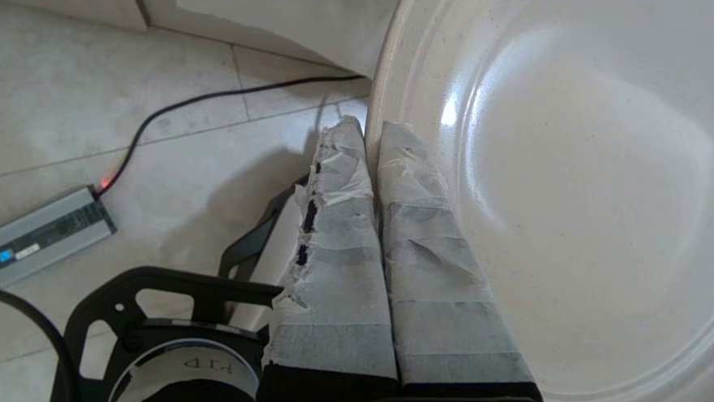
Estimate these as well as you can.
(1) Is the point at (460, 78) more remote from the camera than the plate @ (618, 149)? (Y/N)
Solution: N.
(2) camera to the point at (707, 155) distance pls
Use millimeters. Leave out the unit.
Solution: 192
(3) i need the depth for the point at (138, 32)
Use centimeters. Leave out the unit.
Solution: 97.5
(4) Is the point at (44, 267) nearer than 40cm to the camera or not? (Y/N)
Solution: N.
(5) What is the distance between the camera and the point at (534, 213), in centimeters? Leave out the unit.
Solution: 17.6
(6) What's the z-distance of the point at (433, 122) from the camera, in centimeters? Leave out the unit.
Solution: 15.3
